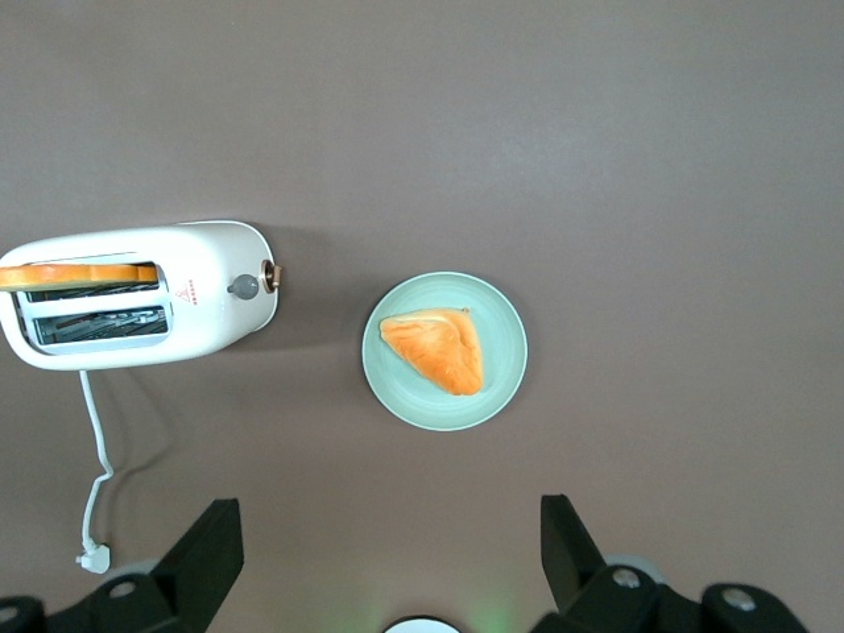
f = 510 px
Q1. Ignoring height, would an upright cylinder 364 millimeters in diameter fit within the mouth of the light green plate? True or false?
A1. false

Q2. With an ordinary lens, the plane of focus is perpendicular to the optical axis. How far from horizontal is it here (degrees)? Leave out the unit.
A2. 11

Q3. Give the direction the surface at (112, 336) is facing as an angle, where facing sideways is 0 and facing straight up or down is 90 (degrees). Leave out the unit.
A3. 58

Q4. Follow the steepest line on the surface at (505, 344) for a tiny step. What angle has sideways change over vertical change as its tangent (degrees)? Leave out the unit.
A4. 80

